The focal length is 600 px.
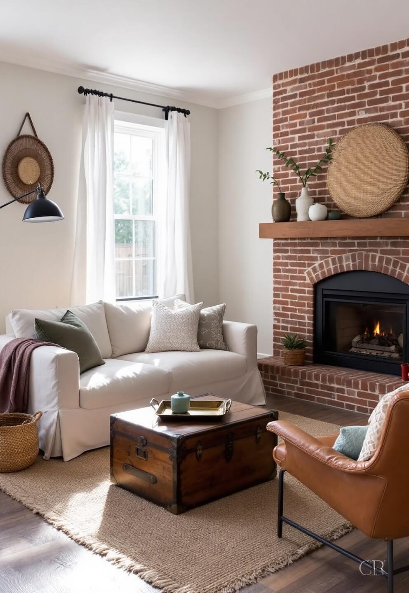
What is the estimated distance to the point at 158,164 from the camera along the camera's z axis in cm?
615

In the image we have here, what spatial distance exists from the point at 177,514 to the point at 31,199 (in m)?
3.17

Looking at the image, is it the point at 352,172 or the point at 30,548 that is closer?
the point at 30,548

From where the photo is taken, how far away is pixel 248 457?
10.8 ft

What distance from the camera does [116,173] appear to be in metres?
5.80

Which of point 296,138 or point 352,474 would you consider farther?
point 296,138

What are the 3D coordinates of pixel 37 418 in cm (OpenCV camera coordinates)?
(-100, 73, 358)

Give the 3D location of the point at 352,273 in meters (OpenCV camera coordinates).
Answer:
(1.26, -0.20, 5.08)

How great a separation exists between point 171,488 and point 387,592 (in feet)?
3.64

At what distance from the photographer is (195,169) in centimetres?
646

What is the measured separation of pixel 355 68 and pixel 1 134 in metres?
2.94

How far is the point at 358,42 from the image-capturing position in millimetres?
4641

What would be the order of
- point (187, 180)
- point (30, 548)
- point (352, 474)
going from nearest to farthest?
1. point (352, 474)
2. point (30, 548)
3. point (187, 180)

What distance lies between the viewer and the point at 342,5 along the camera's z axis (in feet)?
12.8

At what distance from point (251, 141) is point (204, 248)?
1.26 meters

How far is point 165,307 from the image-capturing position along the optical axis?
4.95m

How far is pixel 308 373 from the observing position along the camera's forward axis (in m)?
5.12

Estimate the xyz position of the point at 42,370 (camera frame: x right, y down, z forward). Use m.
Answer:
(-1.02, 0.46, 3.75)

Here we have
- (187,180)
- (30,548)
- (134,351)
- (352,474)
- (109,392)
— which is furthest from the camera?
(187,180)

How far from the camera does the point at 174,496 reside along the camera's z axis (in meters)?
2.94

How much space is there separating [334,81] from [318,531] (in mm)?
3754

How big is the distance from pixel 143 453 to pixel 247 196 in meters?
3.87

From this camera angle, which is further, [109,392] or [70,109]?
[70,109]
